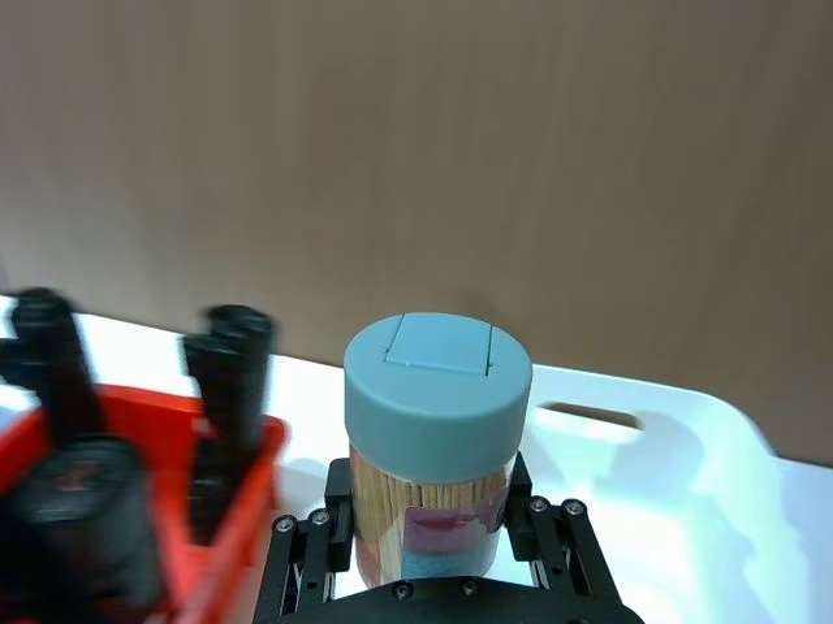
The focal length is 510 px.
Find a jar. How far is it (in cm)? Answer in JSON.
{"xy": [435, 382], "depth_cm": 11.1}
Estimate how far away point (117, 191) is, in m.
0.490
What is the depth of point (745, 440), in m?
0.349
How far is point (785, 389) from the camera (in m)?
0.459
